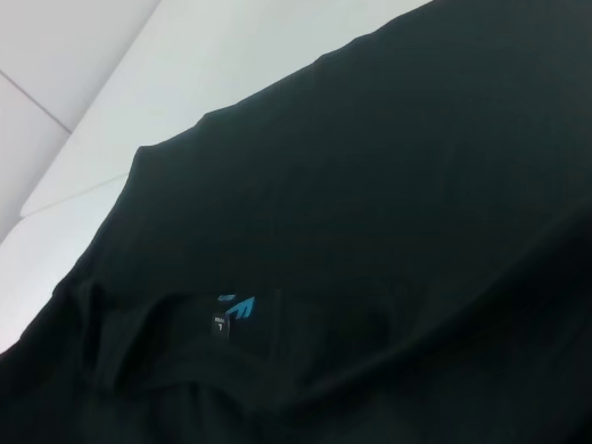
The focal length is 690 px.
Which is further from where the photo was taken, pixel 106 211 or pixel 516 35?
pixel 106 211

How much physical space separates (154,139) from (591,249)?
0.58 meters

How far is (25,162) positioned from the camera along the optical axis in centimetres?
103.2

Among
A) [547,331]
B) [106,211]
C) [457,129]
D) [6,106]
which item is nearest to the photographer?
[547,331]

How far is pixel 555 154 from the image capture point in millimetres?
342

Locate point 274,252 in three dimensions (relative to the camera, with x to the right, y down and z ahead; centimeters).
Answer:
(-1.3, 1.9, 43.9)

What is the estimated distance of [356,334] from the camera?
1.139 ft

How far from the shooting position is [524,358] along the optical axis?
28.3 centimetres

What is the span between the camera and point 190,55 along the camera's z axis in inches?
35.51

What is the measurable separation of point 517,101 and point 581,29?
5.5 cm

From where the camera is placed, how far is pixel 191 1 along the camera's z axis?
1092 millimetres

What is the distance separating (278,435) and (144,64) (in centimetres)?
80.6

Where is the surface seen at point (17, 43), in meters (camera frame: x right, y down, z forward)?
(-0.413, -0.264, 1.042)

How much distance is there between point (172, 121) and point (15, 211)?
0.37 metres

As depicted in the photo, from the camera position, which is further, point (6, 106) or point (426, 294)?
point (6, 106)

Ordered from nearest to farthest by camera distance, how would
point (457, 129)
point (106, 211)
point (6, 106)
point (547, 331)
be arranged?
point (547, 331) < point (457, 129) < point (106, 211) < point (6, 106)

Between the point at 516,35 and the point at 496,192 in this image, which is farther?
the point at 516,35

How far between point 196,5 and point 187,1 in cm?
6.6

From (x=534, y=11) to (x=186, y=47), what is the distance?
1.982ft

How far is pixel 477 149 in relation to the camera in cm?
38.0

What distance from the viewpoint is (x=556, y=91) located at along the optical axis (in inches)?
14.52

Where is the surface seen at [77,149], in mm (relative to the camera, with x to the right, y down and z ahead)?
(-307, -102, 980)

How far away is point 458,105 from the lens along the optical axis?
412mm
